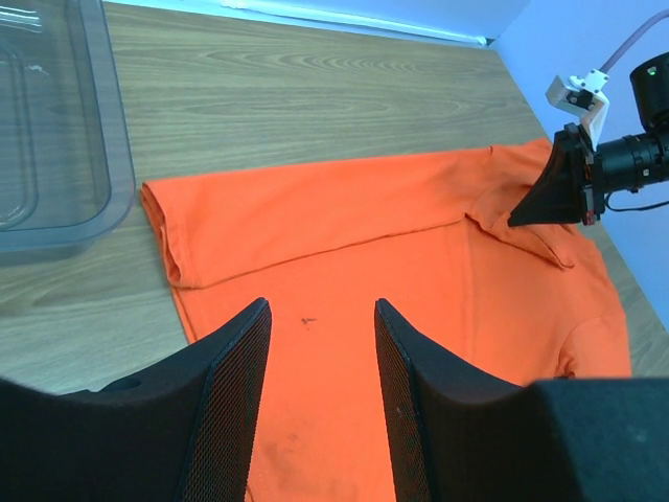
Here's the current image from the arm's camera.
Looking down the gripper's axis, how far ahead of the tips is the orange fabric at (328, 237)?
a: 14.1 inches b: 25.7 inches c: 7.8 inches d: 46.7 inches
c
